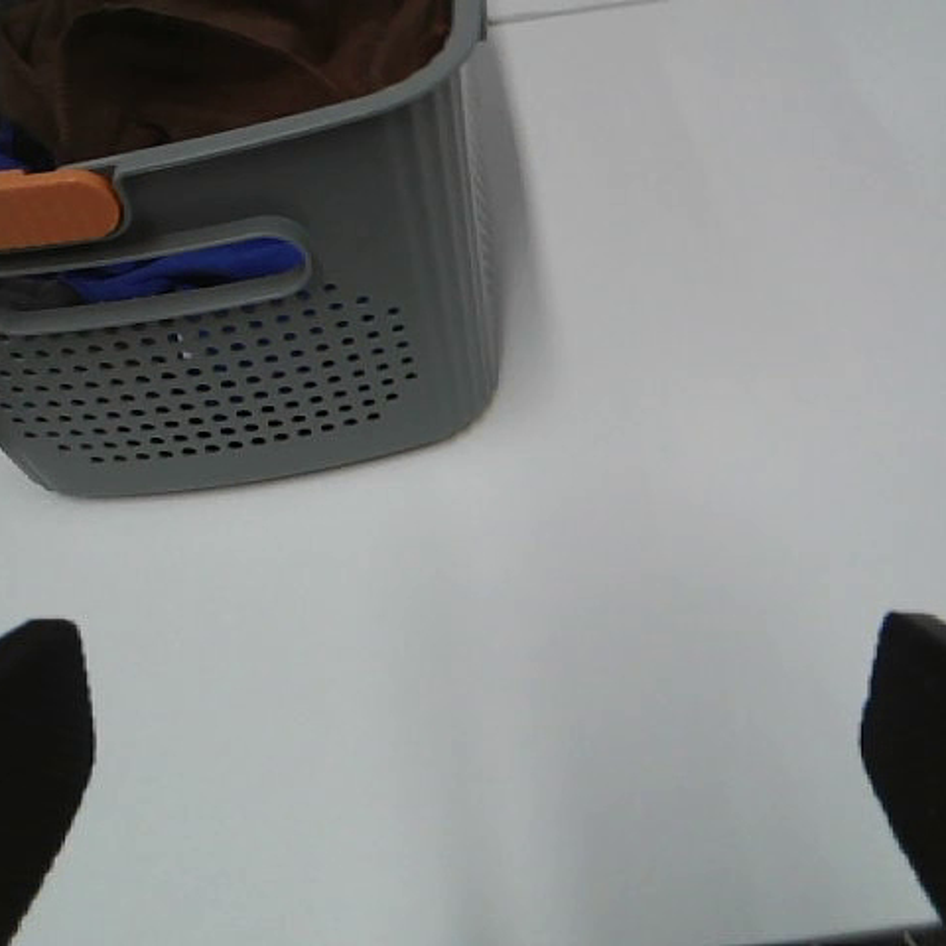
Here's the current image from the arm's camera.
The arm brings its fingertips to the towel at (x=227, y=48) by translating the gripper 4.7 inches to the left, 3.0 inches up and 16.6 inches forward.
